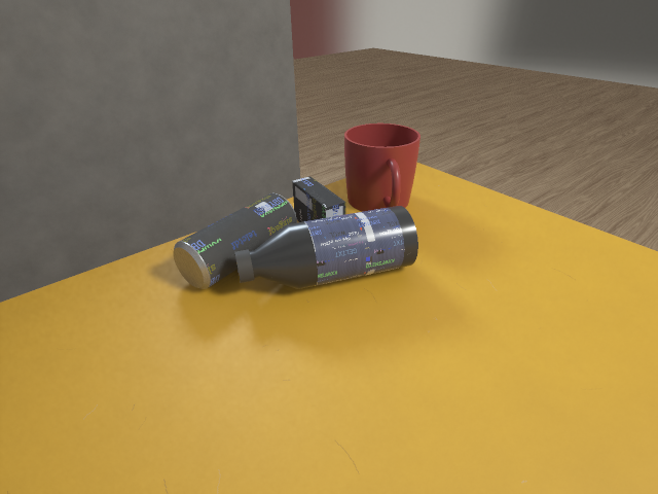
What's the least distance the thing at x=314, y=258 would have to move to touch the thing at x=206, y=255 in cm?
0.6 centimeters
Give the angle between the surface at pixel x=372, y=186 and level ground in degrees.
86°
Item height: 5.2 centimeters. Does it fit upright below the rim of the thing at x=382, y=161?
yes
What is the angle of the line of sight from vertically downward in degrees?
56°
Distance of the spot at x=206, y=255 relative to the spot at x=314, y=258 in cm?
10.2 centimeters
